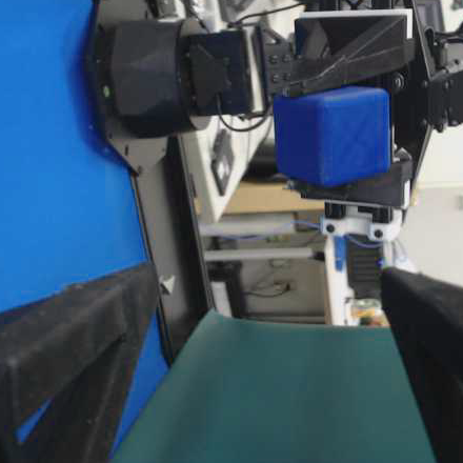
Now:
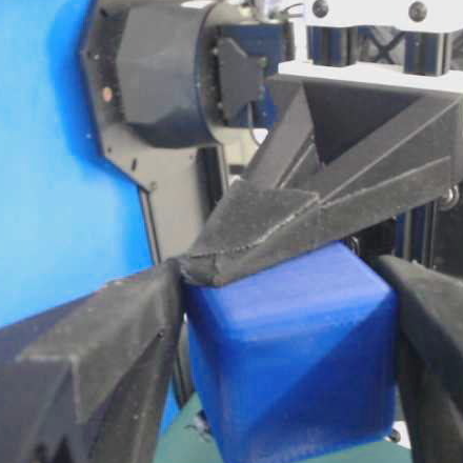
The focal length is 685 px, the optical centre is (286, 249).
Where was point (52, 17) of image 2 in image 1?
[64, 30]
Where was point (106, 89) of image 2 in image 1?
[105, 88]
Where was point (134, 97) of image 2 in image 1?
[126, 94]
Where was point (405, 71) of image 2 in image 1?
[372, 7]
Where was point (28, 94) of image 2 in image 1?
[52, 89]
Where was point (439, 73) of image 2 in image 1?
[390, 7]
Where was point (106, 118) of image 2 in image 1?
[106, 111]
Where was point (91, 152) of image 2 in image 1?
[93, 141]
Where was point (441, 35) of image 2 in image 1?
out of view
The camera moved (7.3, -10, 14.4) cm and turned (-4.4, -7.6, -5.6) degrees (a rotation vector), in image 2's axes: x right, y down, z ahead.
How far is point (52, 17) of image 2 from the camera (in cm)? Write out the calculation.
Match in image 1: (64, 30)
Lens distortion: small
Without the rotation = (64, 30) rotated by (4.4, 7.6, 5.6) degrees = (180, -38)
Parallax in x = 180 - 52 = 128 px
Pixels from centre = 180 - 286 = -106 px
Depth = (focal length * move right - pixels from centre * move ahead) / parallax = (685 * 7.3 - (-106) * 14.4) / 128 = (5000.5 - (-1526.4)) / 128 = 6526.9 / 128 = 51.0 cm
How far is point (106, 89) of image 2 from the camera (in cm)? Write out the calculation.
Match in image 1: (105, 88)
Lens distortion: small
Without the rotation = (105, 88) rotated by (4.4, 7.6, 5.6) degrees = (215, 23)
Parallax in x = 215 - 106 = 109 px
Pixels from centre = 215 - 286 = -71 px
Depth = (focal length * move right - pixels from centre * move ahead) / parallax = (685 * 7.3 - (-71) * 14.4) / 109 = (5000.5 - (-1022.4)) / 109 = 6022.9 / 109 = 55.3 cm
